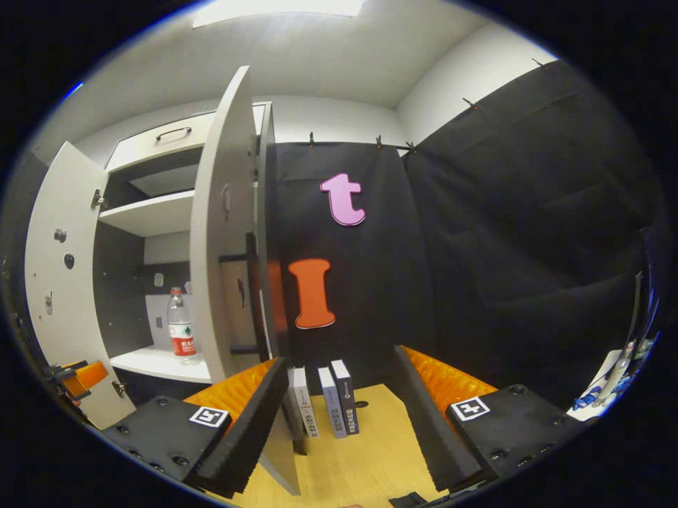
| depth reading for the point at (336, 418) | 0.478 m |
| the point at (284, 256) distance to camera | 0.873 m |
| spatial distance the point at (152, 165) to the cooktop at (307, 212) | no cooktop in view |
